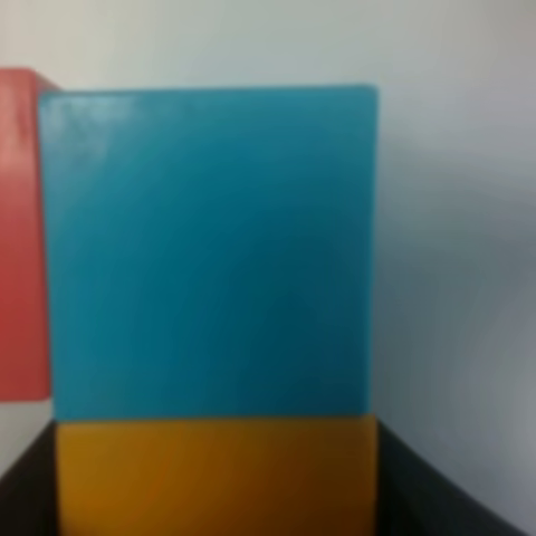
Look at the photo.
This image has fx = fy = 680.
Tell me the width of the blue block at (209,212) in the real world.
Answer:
1.5 inches
